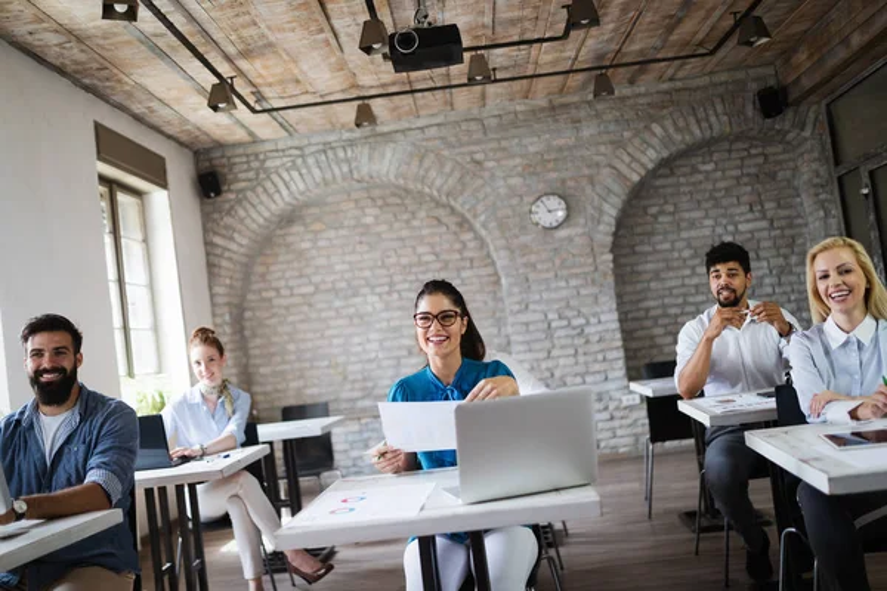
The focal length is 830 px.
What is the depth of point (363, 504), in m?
2.156
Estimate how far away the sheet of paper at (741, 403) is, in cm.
342.8
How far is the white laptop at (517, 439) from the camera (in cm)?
192.6
